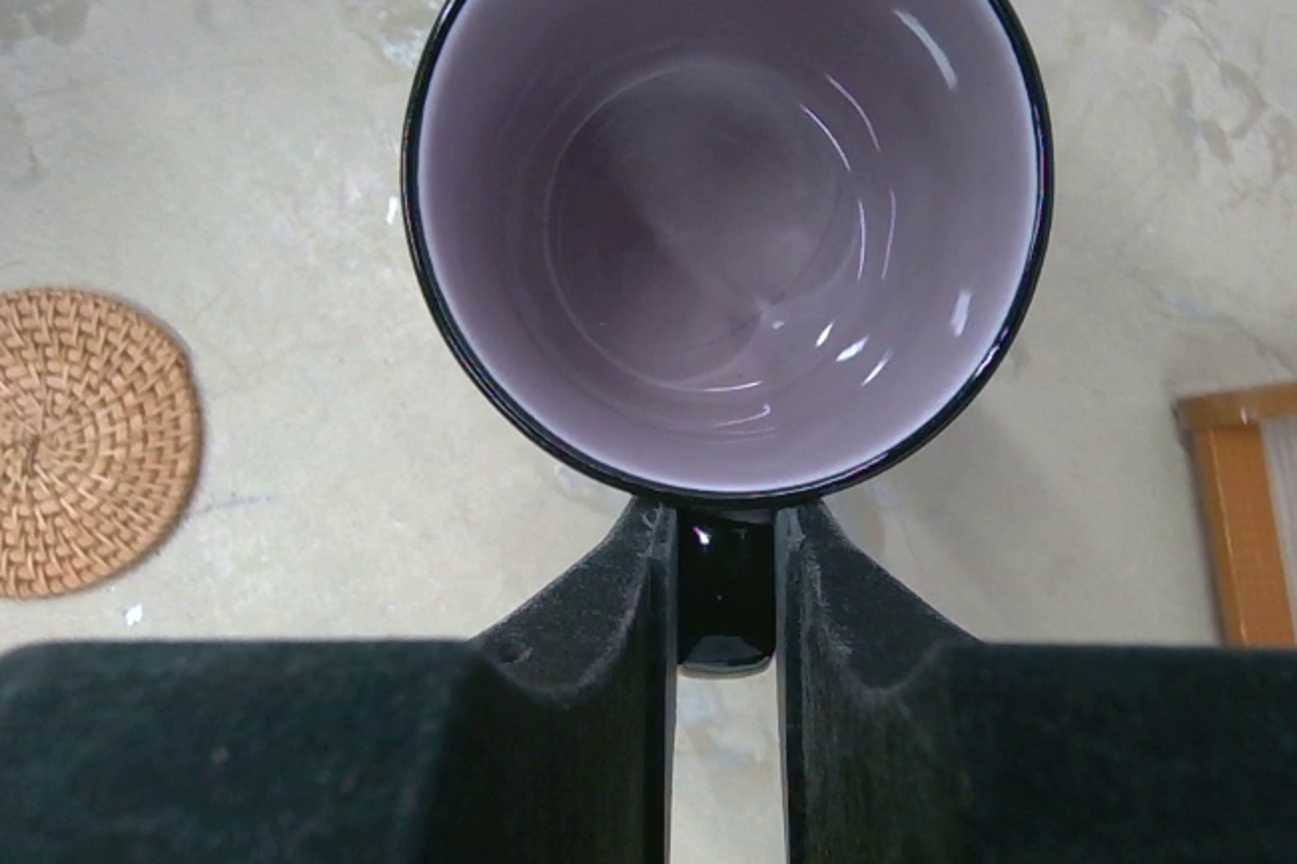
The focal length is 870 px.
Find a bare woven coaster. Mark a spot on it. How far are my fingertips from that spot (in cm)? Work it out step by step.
Where the fingertips would meet: at (729, 487), depth: about 15.0 cm
Bare woven coaster: at (36, 426), depth: about 27.5 cm
Ahead = object depth - fingertip depth = 27.5 - 15.0 = 12.5 cm
Right of the fingertips: about -22.4 cm
Down from the fingertips: about -0.7 cm
Total distance = sqrt(ahead^2 + right^2 + down^2) = sqrt(12.5^2 + (-22.4)^2 + (-0.7)^2) = 25.7 cm
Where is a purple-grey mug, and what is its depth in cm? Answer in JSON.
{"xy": [725, 160], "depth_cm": 15.3}
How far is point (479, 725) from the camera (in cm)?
3.9
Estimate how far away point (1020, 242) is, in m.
0.12
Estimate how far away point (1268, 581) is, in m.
0.29
